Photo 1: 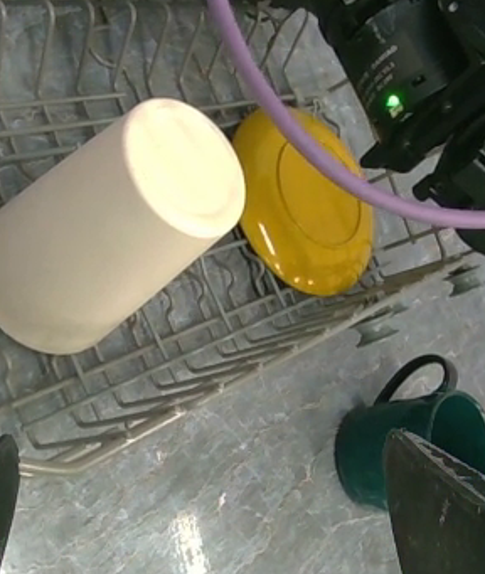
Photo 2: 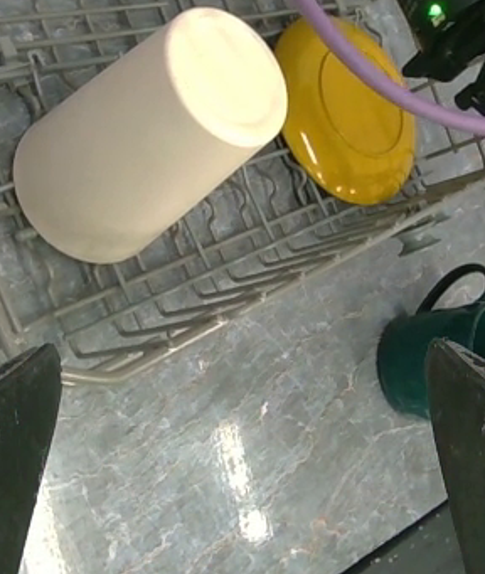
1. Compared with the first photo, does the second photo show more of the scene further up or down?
down
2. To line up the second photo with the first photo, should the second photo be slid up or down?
down
